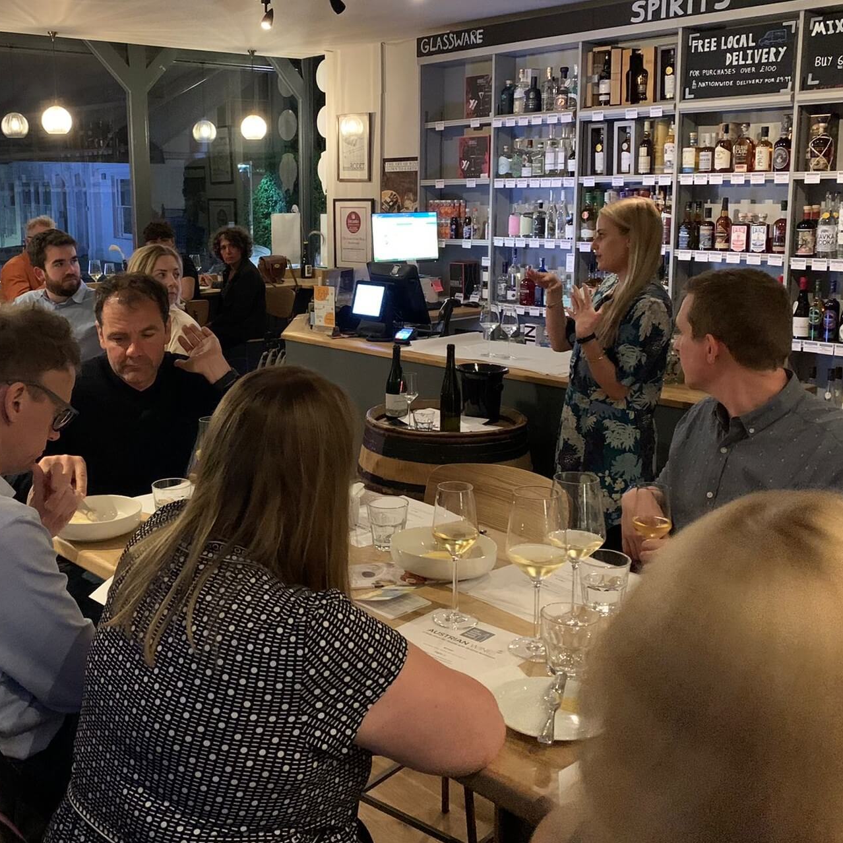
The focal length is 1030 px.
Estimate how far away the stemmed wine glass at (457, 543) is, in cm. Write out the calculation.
Endpoints: (455, 481), (455, 630)
True span ≈ 28.8 cm
Span in the image = 630 - 481 = 149 px
Depth = focal length * true span / span in the image = 1030 * 28.8 / 149 = 199.1 cm
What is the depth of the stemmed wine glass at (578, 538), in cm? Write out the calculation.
Endpoints: (578, 472), (578, 604)
True span ≈ 24.1 cm
Span in the image = 604 - 472 = 132 px
Depth = focal length * true span / span in the image = 1030 * 24.1 / 132 = 188.1 cm
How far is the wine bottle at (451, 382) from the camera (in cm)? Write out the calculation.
Endpoints: (450, 344), (450, 432)
True span ≈ 34.5 cm
Span in the image = 432 - 344 = 88 px
Depth = focal length * true span / span in the image = 1030 * 34.5 / 88 = 403.8 cm
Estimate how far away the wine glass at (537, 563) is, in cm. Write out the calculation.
Endpoints: (538, 486), (532, 660)
True span ≈ 31.9 cm
Span in the image = sqrt((538 - 532)^2 + (660 - 486)^2) = 174 px
Depth = focal length * true span / span in the image = 1030 * 31.9 / 174 = 188.8 cm
